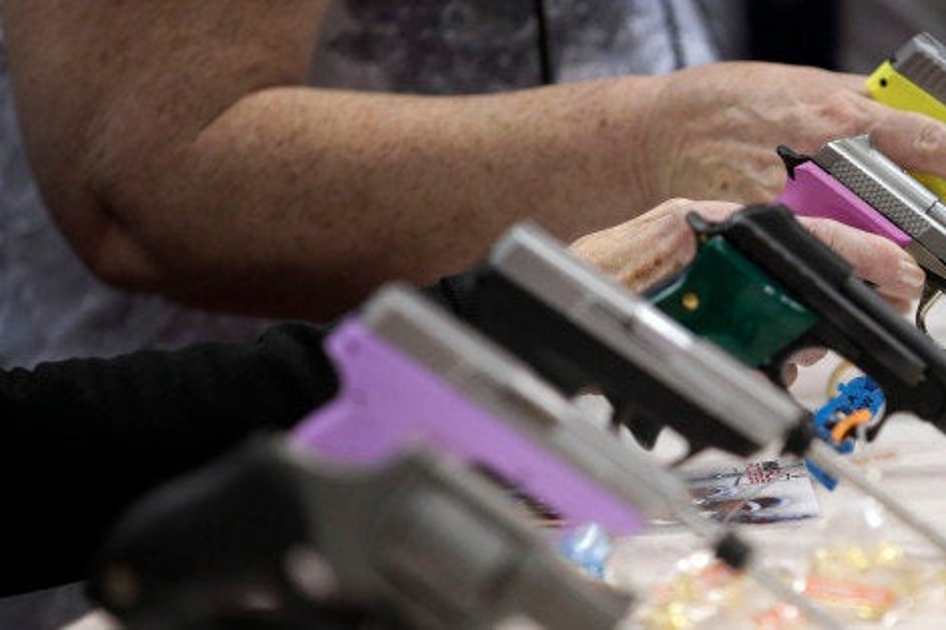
[request] The blue object at (844, 408) — depth?
[reply] ~1.26 m
